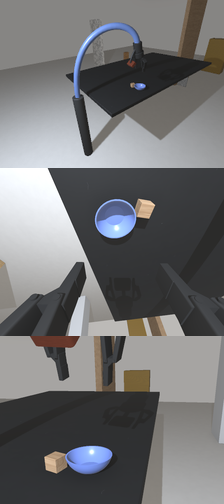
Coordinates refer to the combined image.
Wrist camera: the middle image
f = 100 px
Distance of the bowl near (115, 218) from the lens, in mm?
262 millimeters, roughly.
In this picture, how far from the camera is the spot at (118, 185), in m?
0.213 meters or so.
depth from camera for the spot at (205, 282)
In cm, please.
The spot at (205, 282) sits about 59.7 centimeters away.
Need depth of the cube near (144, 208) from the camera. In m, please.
The depth is 0.220 meters.
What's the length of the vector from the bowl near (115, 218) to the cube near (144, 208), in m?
Approximately 0.076 meters.
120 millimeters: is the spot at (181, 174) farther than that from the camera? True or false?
True
